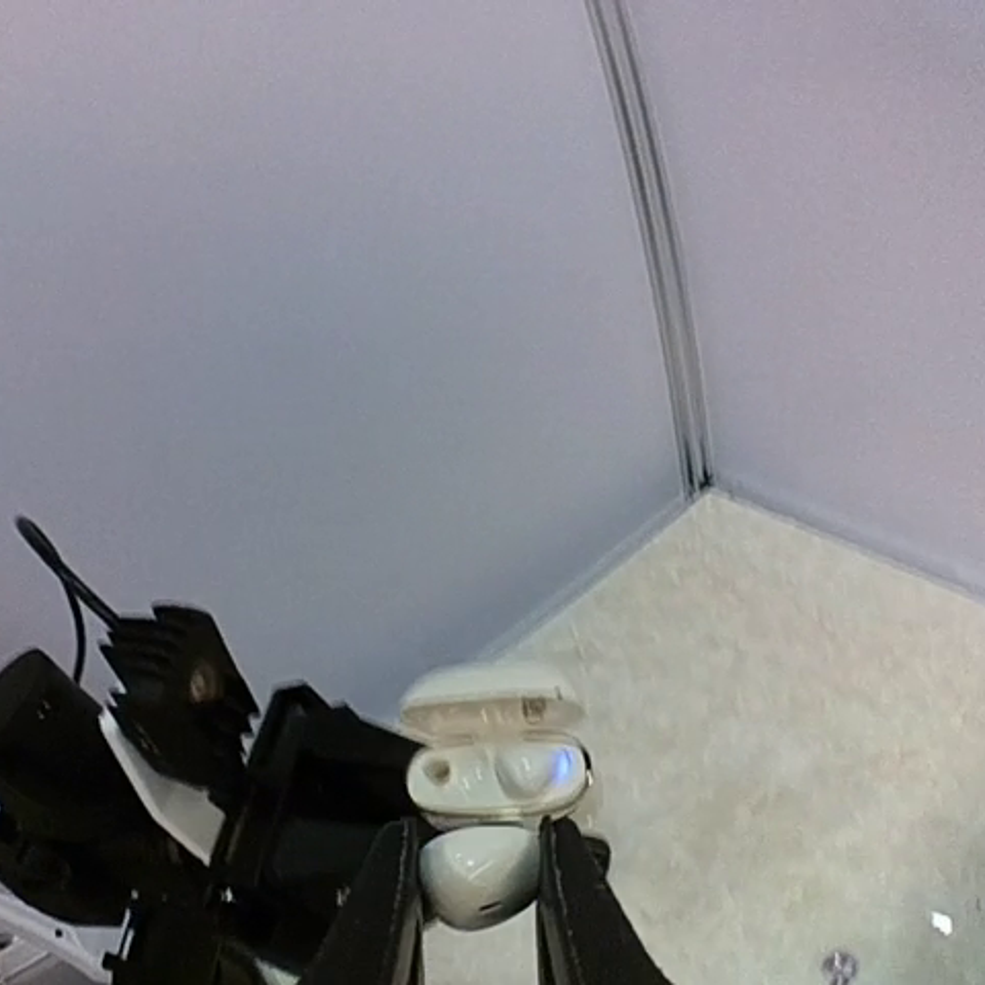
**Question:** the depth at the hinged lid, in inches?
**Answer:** 7.1 inches

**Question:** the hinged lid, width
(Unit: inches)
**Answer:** 0.8 inches

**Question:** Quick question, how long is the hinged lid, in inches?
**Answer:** 1.9 inches

